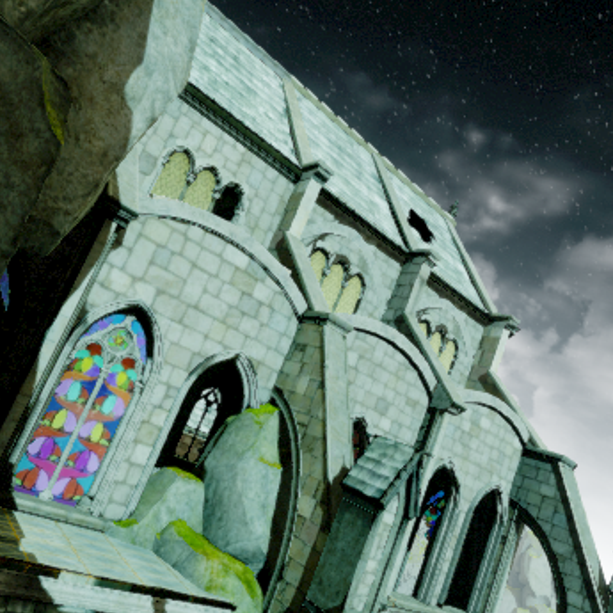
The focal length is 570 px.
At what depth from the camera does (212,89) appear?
57.9 feet

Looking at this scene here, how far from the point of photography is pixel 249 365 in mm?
14157

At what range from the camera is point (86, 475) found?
83.3 feet

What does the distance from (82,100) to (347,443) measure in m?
8.78

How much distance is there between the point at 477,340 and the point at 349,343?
10914 mm

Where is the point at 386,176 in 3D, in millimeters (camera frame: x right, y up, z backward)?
(3591, 5882, -26165)

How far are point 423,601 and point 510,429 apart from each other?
6761 millimetres

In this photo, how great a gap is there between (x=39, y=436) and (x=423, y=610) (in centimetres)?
1852

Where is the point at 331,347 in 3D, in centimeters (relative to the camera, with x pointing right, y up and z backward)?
(59, -101, -1395)

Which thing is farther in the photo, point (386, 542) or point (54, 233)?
point (386, 542)

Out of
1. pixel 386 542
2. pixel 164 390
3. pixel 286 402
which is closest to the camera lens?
pixel 386 542

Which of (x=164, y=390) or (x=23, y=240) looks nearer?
(x=23, y=240)

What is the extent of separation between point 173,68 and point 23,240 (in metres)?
3.50

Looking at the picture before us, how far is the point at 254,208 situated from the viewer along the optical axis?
17980mm

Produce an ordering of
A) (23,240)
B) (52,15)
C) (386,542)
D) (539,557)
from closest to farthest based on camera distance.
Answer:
(52,15) < (23,240) < (386,542) < (539,557)

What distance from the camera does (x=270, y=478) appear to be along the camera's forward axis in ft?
42.1

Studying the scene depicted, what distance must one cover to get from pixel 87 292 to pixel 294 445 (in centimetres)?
572

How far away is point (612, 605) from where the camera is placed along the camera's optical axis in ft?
58.5

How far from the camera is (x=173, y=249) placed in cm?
1279

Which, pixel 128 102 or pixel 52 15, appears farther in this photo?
pixel 128 102

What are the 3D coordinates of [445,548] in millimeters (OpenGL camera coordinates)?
(4543, -7994, -19059)

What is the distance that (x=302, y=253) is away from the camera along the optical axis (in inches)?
682

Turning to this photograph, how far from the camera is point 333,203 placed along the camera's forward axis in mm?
20021
